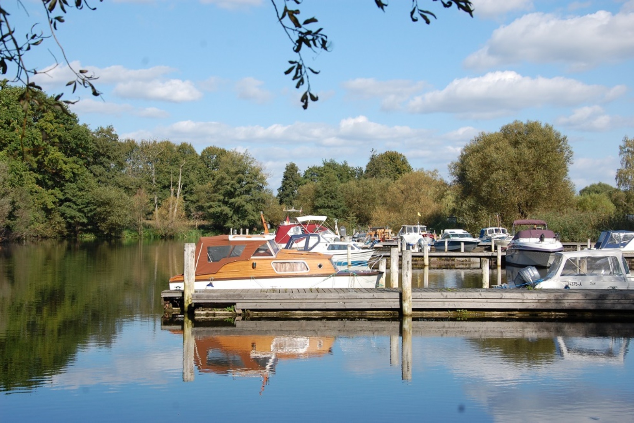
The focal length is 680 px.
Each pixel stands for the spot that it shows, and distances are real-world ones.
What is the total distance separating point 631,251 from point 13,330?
96.1ft

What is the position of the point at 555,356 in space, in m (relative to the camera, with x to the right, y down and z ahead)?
(5.50, 3.34, 15.66)

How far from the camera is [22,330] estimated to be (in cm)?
1897

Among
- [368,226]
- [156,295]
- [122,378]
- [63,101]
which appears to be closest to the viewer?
[63,101]

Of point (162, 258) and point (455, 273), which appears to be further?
point (162, 258)

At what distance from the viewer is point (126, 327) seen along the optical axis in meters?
19.8

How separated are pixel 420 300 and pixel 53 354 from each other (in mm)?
9826

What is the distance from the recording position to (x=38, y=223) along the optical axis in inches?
2709

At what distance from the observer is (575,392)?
42.0 feet

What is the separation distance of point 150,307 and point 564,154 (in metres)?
42.5

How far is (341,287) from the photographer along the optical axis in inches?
873

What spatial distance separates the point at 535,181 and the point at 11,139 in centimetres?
4579

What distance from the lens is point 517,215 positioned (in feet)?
185

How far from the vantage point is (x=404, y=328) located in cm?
1861

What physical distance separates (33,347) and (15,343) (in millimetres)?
724

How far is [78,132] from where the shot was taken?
72.8 metres

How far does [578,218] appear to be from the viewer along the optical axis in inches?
1887

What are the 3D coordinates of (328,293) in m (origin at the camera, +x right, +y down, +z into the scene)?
(0.32, 2.34, 19.39)

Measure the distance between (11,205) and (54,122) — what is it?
11.6 m

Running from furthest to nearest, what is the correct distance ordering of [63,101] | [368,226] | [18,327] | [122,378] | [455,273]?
1. [368,226]
2. [455,273]
3. [18,327]
4. [122,378]
5. [63,101]

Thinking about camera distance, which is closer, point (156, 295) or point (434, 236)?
point (156, 295)

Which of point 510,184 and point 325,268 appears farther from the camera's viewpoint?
point 510,184

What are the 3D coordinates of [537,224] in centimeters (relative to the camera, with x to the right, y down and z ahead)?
(1499, 88, 4625)
